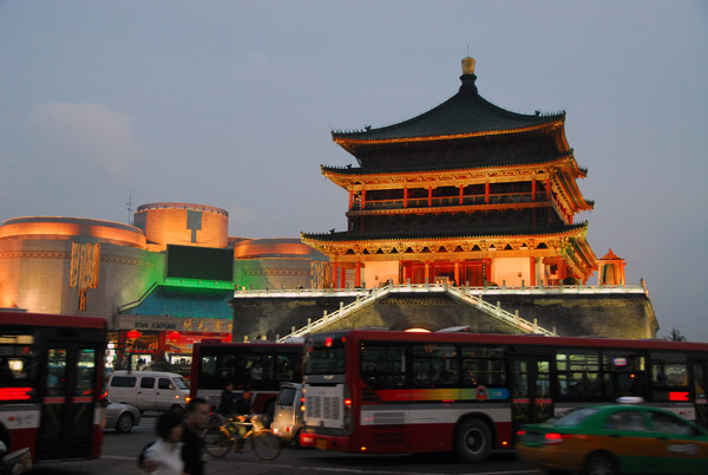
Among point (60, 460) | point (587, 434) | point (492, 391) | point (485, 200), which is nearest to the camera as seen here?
point (587, 434)

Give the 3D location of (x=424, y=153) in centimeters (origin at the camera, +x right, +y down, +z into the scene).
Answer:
(451, -542, 4859)

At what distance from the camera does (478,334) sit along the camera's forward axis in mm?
15156

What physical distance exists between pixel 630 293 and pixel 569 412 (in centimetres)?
2935

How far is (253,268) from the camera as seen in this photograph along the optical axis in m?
78.6

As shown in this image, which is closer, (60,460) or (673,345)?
(60,460)

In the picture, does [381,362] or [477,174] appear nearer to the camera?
[381,362]

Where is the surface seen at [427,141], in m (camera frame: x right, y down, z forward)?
(4.63, -6.03, 47.44)

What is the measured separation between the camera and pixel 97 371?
13.3m

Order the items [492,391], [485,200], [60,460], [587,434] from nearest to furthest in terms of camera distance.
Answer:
[587,434]
[60,460]
[492,391]
[485,200]

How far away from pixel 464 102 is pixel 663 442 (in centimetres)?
4325

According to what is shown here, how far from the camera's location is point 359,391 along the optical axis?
13.7 m

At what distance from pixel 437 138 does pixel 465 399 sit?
110 ft

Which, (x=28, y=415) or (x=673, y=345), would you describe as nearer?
(x=28, y=415)

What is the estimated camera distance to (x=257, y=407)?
2098cm

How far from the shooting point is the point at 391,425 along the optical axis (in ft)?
45.4

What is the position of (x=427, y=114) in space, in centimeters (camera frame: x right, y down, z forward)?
(503, -841, 5159)

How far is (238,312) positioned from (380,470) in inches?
1274

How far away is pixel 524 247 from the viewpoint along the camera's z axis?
44.1 metres

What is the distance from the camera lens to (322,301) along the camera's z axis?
43.2 m

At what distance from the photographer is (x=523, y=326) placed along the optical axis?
34.9m

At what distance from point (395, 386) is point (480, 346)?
2.11m

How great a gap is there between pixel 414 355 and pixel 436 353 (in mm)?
490
